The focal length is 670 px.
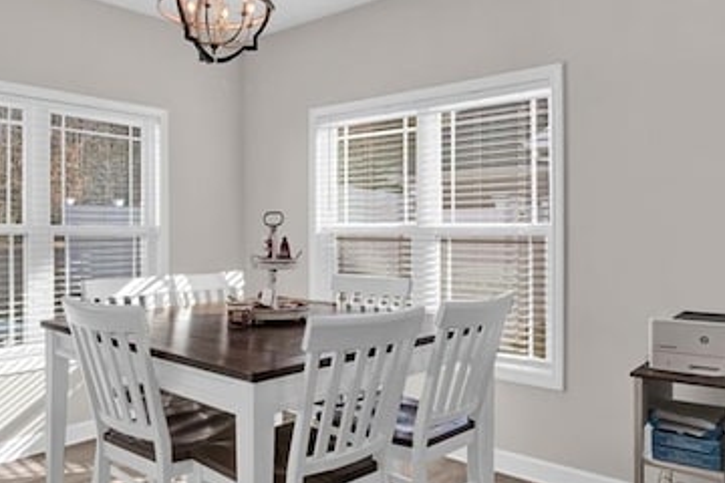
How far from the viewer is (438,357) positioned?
2.28m

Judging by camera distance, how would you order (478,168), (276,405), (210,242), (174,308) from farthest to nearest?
(210,242) → (478,168) → (174,308) → (276,405)

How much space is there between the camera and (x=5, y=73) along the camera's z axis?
3575 mm

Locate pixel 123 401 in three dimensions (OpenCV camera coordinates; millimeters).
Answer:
(-796, 533, 2150)

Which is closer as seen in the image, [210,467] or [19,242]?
[210,467]

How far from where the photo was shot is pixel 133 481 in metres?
2.31

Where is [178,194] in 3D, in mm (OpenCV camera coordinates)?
(-1282, -327, 4532)

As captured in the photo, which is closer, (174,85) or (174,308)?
(174,308)

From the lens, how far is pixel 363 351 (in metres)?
1.93

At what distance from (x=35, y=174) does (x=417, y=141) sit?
2.28 meters

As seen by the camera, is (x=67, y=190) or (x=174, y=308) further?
(x=67, y=190)

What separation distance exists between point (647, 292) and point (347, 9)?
2484 mm

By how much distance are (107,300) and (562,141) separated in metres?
2.41

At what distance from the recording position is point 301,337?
248 cm

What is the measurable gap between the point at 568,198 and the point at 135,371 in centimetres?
234

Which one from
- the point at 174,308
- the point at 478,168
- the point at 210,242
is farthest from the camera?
the point at 210,242

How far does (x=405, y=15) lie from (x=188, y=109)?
1616 mm

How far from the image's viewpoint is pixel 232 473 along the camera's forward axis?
6.58 ft

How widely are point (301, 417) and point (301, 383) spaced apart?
0.52 ft

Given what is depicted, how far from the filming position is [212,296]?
3.95 meters

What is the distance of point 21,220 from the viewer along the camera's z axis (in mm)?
3700

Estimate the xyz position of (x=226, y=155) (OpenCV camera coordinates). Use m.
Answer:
(-1.01, -0.63, 4.87)

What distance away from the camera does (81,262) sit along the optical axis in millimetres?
4035
